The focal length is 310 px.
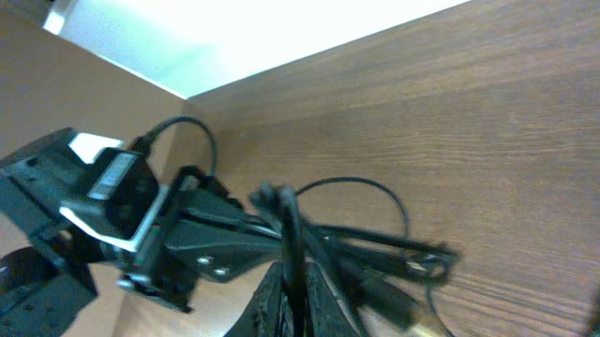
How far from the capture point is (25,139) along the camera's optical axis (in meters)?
0.734

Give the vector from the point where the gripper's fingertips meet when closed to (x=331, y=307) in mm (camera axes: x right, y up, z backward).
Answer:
(7, 5, 30)

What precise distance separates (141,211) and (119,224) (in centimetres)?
2.0

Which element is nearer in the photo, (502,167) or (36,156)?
(36,156)

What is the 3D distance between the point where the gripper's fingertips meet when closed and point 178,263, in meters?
0.145

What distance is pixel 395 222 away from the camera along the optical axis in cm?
41.0

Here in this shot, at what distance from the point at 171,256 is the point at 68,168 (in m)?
0.099

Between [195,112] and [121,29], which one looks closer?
[121,29]

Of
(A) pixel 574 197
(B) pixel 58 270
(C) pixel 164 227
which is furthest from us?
(A) pixel 574 197

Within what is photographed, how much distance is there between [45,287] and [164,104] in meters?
0.831

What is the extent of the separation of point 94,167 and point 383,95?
0.422 metres

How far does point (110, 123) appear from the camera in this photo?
85.6cm

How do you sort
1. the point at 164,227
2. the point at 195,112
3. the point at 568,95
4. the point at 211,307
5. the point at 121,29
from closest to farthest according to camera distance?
the point at 164,227 < the point at 568,95 < the point at 211,307 < the point at 121,29 < the point at 195,112

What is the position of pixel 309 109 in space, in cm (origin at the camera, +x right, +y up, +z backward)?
(2.4, 11.5, -59.6)

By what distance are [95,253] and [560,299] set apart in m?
0.413

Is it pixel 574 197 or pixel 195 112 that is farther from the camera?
pixel 195 112

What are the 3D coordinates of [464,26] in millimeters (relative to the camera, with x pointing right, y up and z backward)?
(241, 203, -434)

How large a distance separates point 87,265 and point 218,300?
38.0 cm

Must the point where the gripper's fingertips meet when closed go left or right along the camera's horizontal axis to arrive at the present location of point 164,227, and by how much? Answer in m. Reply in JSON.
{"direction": "left", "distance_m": 0.090}

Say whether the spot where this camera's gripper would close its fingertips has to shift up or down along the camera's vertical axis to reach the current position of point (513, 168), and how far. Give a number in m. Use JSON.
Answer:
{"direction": "up", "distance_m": 0.033}

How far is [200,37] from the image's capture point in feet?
2.205

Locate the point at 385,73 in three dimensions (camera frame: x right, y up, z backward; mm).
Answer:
(146, 156, -501)

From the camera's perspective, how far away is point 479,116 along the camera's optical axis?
382 millimetres

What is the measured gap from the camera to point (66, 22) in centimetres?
72.4

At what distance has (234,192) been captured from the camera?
66.9 centimetres

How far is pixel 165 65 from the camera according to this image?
0.824 metres

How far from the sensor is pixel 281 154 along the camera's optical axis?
1.991ft
